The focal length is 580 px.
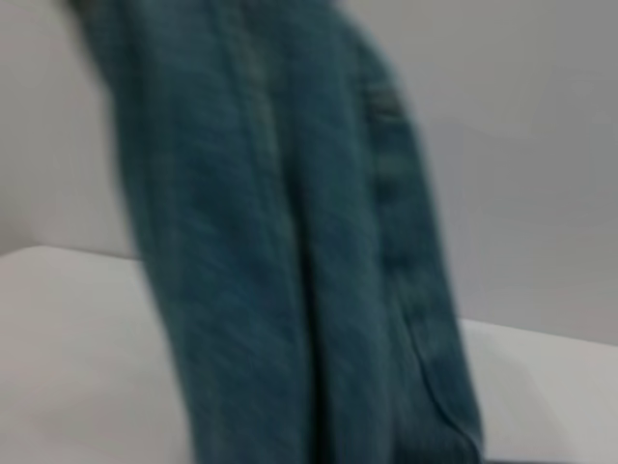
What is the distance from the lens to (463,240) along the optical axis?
37.5 cm

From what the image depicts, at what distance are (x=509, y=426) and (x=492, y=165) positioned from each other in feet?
0.475

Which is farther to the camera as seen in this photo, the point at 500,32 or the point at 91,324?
the point at 91,324

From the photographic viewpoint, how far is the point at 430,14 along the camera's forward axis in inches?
12.52

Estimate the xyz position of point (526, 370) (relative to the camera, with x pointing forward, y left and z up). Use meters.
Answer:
(0.356, -0.127, -0.083)

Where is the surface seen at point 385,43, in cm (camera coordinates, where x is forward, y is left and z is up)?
(33.6, -4.0, 10.9)

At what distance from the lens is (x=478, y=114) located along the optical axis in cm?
33.2

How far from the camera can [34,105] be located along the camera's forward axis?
614mm

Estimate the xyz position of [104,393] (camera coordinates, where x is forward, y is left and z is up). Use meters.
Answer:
(0.394, 0.141, -0.107)

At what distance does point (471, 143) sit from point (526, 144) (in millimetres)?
30

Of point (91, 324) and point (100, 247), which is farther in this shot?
point (100, 247)

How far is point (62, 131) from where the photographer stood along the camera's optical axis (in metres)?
0.615

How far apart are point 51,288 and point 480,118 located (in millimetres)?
448

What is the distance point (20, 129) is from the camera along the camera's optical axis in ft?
2.100

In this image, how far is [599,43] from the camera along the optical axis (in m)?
0.289

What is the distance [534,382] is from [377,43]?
0.218 metres

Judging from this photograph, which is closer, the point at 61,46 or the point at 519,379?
the point at 519,379

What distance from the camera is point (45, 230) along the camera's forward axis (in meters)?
0.707

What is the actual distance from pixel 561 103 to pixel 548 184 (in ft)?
0.153

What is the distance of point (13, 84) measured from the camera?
0.611 metres

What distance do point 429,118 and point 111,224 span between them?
0.428m

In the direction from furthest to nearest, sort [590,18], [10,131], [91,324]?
[10,131]
[91,324]
[590,18]

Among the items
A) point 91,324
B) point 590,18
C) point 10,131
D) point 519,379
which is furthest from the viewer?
point 10,131
